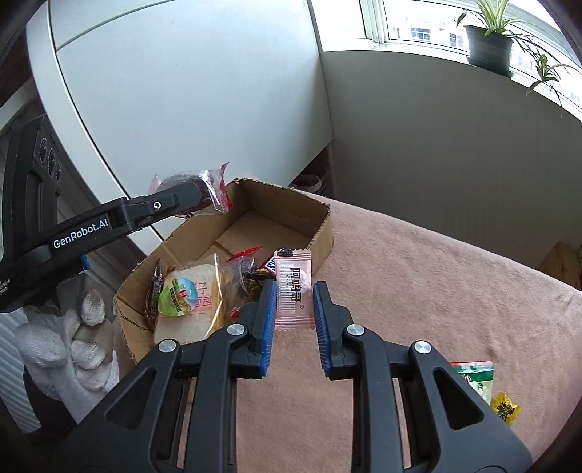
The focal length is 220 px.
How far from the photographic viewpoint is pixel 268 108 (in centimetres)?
45.4

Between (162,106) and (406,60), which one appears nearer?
(162,106)

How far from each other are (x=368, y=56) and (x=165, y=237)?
0.663 meters

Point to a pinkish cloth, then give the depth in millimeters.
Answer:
(437,291), 205 millimeters

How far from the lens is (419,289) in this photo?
0.213m

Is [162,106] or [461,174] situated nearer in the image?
[162,106]

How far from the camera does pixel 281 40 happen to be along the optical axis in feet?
1.291

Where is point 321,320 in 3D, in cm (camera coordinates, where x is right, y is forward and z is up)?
(1.2, 8.5, -3.7)

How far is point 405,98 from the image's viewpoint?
487mm

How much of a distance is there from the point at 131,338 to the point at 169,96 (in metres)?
0.340

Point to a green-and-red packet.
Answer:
[477, 375]

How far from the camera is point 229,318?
223mm

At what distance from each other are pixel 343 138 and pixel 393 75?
29.7 centimetres

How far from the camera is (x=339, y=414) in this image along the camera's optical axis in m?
0.148

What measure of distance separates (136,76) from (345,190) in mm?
809

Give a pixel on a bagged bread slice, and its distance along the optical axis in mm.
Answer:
[189,302], 201 mm

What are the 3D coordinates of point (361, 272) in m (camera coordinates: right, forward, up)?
(0.080, 0.245, -0.049)

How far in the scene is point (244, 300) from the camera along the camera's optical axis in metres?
0.234

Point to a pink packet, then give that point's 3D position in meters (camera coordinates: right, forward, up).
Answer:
[294, 291], at (0.001, 0.120, -0.034)

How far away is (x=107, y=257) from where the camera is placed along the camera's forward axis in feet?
1.178

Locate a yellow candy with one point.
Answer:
[506,408]

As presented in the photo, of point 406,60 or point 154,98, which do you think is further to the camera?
point 406,60
